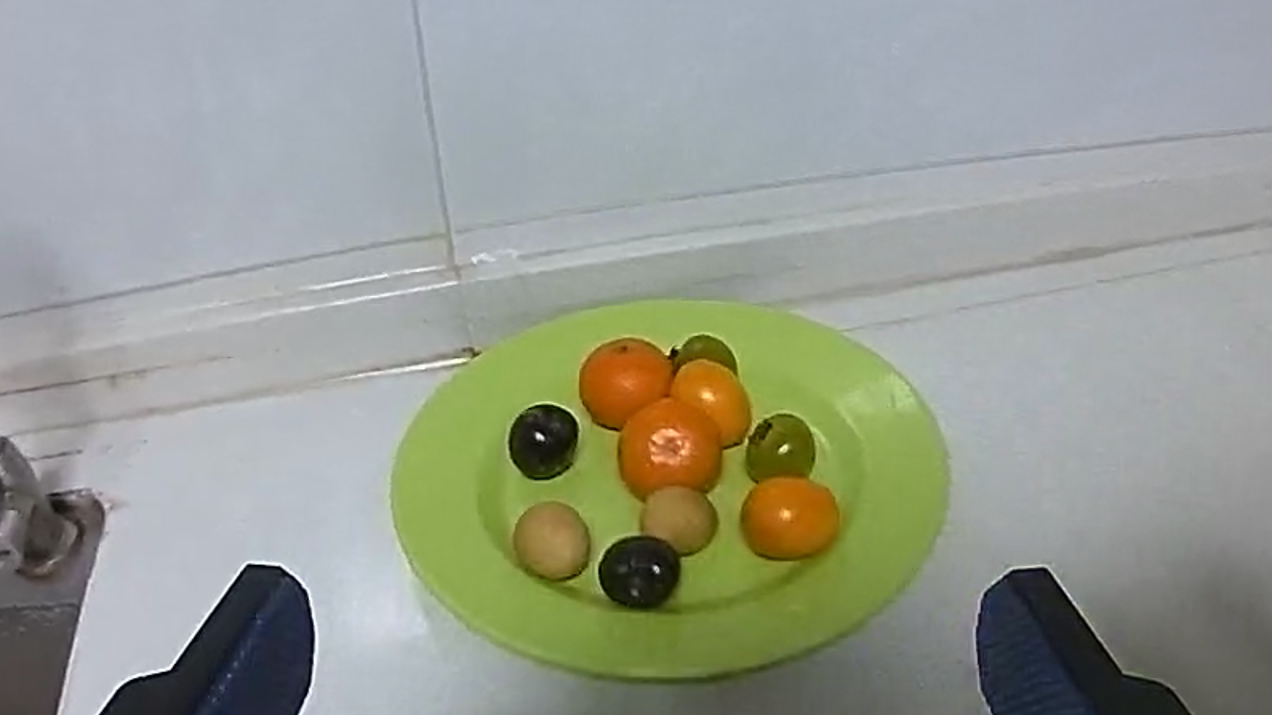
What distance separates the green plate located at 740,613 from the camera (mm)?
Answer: Around 327mm.
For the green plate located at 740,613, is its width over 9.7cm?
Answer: Yep.
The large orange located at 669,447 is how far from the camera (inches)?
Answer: Around 14.6in.
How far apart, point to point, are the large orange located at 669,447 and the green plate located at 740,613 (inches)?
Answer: Around 2.9in.
